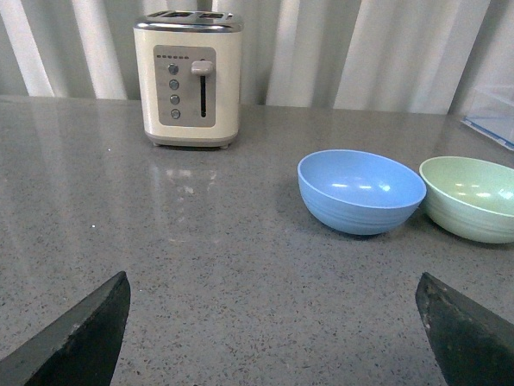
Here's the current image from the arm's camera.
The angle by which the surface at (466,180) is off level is 62 deg.
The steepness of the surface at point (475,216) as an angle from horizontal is 76 deg.
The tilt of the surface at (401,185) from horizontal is 72 deg.
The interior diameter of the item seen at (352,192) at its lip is 0.128 m.
